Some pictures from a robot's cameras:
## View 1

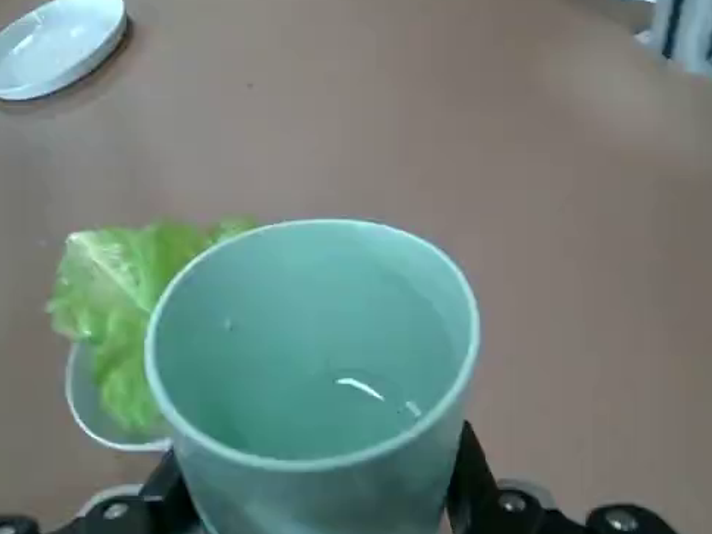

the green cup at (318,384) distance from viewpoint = 0.170 m
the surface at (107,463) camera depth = 0.342 m
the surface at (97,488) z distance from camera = 0.333 m
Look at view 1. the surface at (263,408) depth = 0.165 m
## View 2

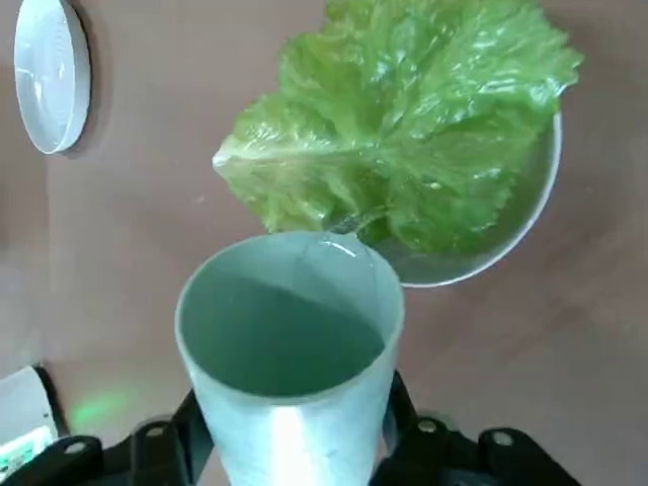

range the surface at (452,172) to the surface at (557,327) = 0.097 m
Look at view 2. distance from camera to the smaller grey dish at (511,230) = 0.149 m
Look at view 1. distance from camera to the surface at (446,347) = 0.139 m
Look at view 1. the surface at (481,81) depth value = 0.440 m
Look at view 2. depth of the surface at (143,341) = 0.428 m
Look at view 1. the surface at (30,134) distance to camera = 0.556 m
